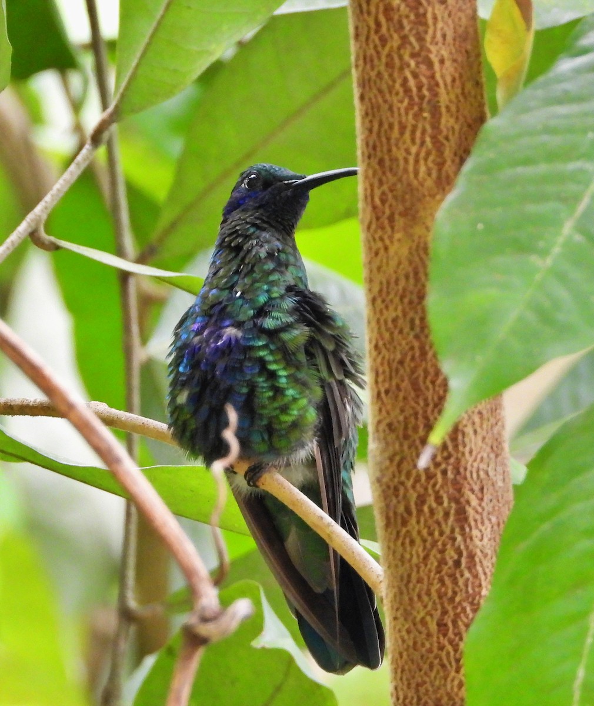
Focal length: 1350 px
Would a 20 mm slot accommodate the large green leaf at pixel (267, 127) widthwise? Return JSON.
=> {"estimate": false}
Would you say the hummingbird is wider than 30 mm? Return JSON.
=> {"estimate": true}
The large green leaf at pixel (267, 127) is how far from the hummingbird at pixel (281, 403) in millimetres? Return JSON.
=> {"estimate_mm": 73}
